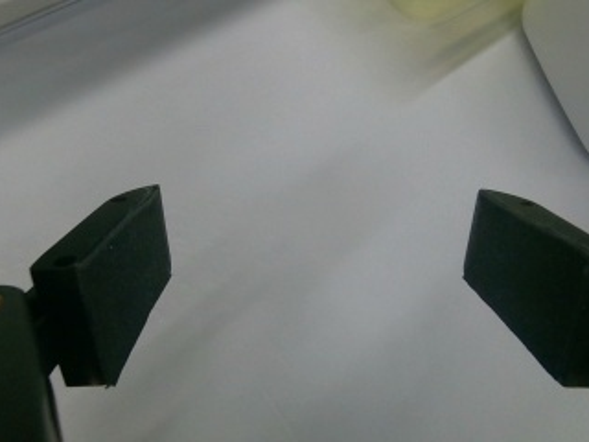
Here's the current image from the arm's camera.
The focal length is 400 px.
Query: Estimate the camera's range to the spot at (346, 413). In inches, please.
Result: 5.8 in
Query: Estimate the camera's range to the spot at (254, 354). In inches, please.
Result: 5.9 in
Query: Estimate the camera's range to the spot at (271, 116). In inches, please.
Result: 7.2 in
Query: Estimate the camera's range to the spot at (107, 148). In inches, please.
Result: 6.6 in
